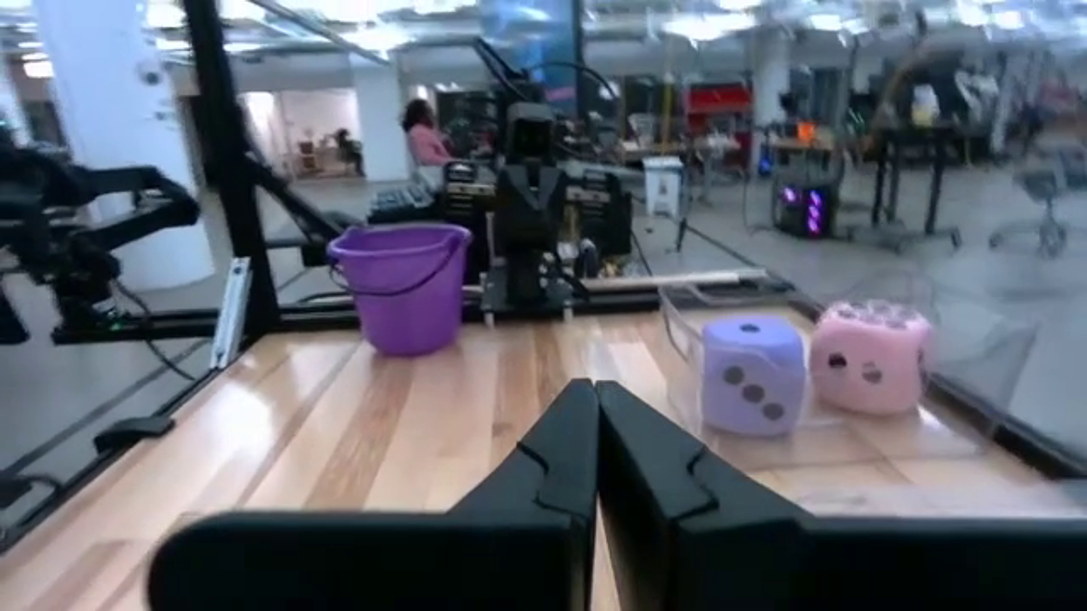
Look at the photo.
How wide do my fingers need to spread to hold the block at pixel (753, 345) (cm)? 7.9 cm
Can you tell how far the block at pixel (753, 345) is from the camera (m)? 0.438 m
